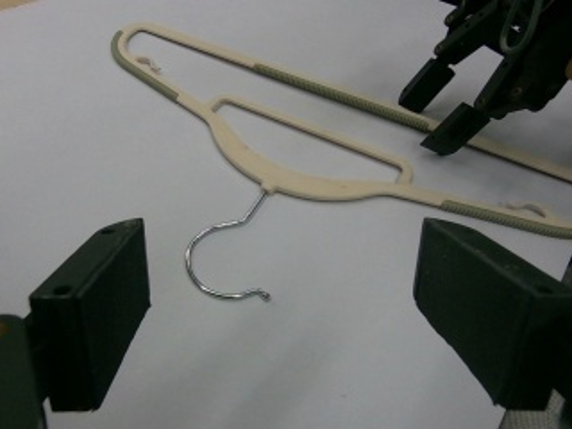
Would you say the surface at [99, 283] sits under 10 centimeters away from the camera? True or false?
Answer: True.
Is the surface at [97, 272] nearer to the camera than the surface at [322, 379], or the other way round?
Answer: surface at [97, 272]
Taking the surface at [471, 277] as the closer one, how much farther is the surface at [260, 95] (centimetres)? Digits only.
Answer: 22.8
How far is the surface at [13, 147] from me, looking through this camera (centimetres)? Digits only.
Answer: 24.1
Camera-to-surface at [462, 329] range (centimetres)? Digits only.
Answer: 8.7
Find the distance between the surface at [97, 272] and the surface at [13, 147]. I need it in centimetres. Digits only.
Answer: 23.0
How far is the surface at [471, 277] away from the surface at [462, 329] (centimetres)? Digits only.
Answer: 1.2
